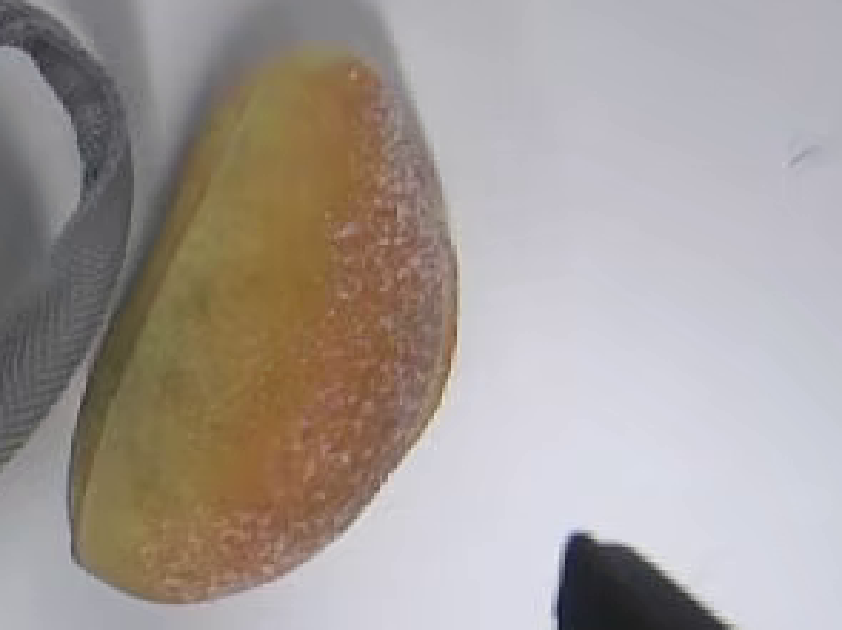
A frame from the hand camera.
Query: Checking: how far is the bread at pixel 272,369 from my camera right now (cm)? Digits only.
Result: 25.0
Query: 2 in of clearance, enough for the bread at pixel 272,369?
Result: No.
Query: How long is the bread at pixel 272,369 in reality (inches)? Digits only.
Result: 4.3
